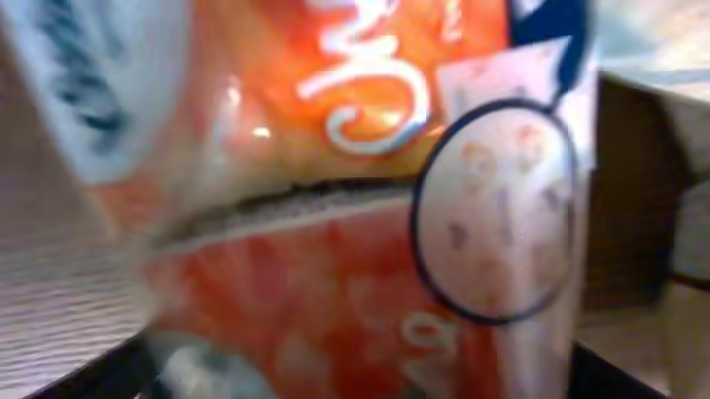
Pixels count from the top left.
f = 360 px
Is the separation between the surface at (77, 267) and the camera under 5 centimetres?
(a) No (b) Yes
a
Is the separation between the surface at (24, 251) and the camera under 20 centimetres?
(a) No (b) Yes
b
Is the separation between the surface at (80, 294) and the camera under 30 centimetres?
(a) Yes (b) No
a
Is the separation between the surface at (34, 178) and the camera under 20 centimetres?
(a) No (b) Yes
b
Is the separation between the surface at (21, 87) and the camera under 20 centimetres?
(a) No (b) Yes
b
